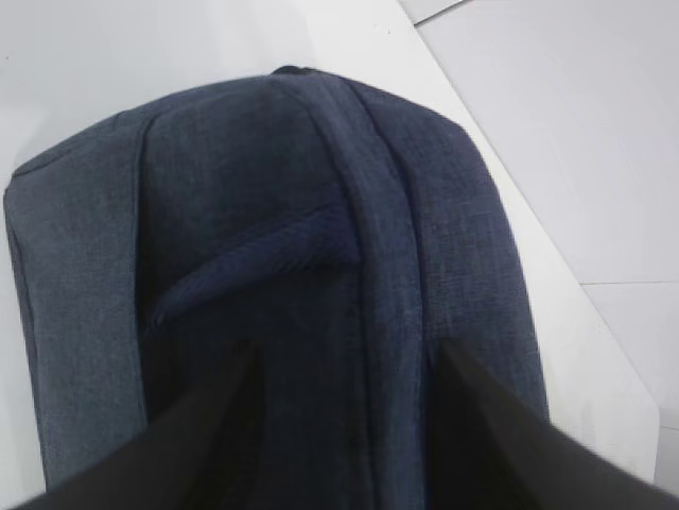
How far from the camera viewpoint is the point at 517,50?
17.58 inches

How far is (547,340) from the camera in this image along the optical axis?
578 mm

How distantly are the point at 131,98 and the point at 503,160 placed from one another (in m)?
0.389

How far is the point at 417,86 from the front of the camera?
18.00 inches

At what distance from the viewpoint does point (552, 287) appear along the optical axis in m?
0.599

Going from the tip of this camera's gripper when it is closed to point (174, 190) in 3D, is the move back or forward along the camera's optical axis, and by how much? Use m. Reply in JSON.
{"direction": "forward", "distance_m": 0.027}

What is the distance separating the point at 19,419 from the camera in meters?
0.231

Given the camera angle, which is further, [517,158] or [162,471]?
[517,158]

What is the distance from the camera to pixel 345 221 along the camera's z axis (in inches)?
4.59

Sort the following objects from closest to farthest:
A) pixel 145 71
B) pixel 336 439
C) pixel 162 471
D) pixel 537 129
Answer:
1. pixel 162 471
2. pixel 336 439
3. pixel 145 71
4. pixel 537 129

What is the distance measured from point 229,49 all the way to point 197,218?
0.716 ft

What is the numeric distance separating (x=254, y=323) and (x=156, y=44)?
223mm

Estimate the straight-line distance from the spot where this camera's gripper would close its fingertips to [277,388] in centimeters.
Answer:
1.8

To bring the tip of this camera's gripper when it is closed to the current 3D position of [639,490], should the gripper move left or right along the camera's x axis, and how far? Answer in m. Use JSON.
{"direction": "right", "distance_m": 0.035}

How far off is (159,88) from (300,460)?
0.776ft

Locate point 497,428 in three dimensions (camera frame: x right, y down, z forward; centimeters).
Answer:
(2.4, 2.9, 8.1)

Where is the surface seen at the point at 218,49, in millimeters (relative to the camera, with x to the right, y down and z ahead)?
(-74, -115, 320)

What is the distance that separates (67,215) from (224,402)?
5.15 inches

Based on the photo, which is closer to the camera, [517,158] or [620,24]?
[620,24]

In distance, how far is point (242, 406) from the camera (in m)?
0.093

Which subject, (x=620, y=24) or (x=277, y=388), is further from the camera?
(x=620, y=24)

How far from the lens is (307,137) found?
0.124 metres

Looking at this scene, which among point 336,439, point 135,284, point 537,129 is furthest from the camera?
point 537,129

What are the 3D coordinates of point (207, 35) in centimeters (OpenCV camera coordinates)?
(-8.0, -12.1, 31.6)

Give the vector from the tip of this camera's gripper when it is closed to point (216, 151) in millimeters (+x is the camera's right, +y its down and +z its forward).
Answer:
(-35, -55, 18)

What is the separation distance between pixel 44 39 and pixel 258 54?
0.418 ft

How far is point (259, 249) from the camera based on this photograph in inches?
5.00
